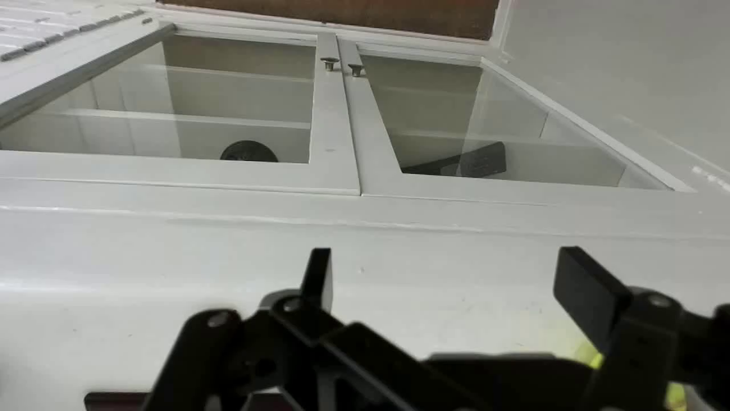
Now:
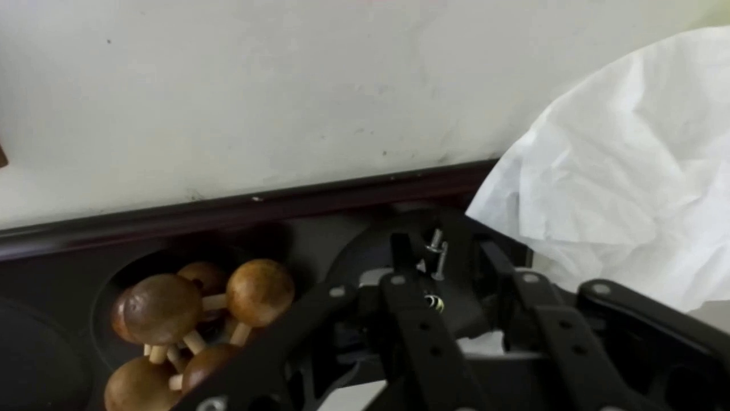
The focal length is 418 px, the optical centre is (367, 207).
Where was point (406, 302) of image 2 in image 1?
on the gripper
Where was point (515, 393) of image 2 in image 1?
on the gripper
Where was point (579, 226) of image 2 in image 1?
out of view
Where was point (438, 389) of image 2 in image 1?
on the gripper
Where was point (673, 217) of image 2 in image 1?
out of view
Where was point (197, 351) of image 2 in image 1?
out of view
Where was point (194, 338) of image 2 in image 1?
out of view
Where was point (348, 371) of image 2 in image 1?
on the gripper
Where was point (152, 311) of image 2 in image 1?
out of view
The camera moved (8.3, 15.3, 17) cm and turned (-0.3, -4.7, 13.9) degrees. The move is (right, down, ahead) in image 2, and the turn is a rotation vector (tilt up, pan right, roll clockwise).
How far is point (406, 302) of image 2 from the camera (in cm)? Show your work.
Match in image 1: it moves with the camera, so can't triangulate
Estimated depth ≈ 11.2 cm
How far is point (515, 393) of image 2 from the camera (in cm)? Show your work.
Match in image 1: it moves with the camera, so can't triangulate
Estimated depth ≈ 8.5 cm
